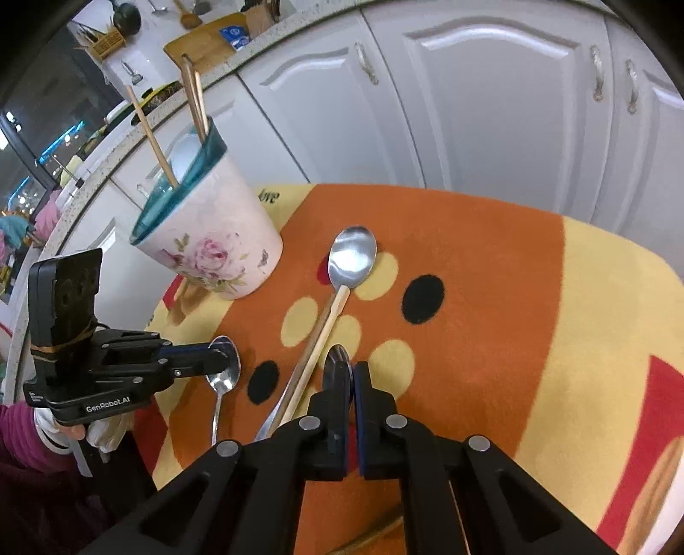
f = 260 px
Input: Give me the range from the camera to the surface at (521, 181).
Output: 43.4cm
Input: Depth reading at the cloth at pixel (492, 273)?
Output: 15.3cm
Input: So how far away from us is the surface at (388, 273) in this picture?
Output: 18.7cm
